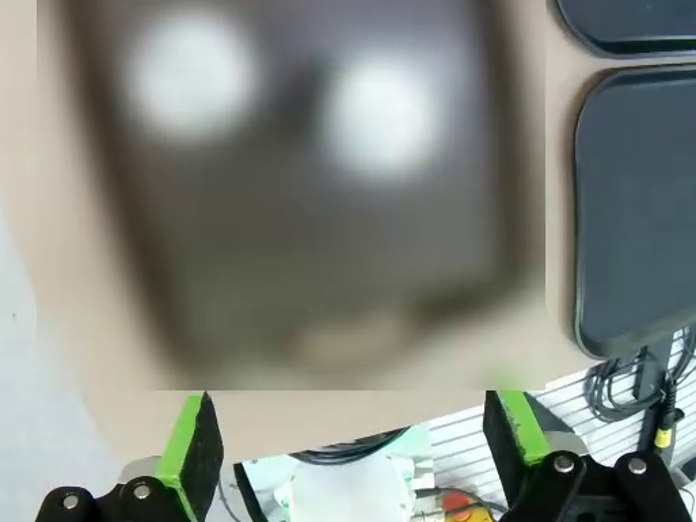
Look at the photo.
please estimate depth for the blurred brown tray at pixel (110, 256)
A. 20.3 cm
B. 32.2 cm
B
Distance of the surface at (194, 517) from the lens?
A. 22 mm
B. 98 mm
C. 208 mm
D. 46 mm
B
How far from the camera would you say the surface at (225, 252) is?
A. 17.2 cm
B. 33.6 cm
B
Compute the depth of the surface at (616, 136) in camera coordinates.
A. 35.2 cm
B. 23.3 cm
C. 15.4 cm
A
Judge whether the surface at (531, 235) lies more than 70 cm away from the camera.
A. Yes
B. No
B
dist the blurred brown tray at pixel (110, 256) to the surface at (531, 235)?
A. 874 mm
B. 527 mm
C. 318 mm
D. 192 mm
C
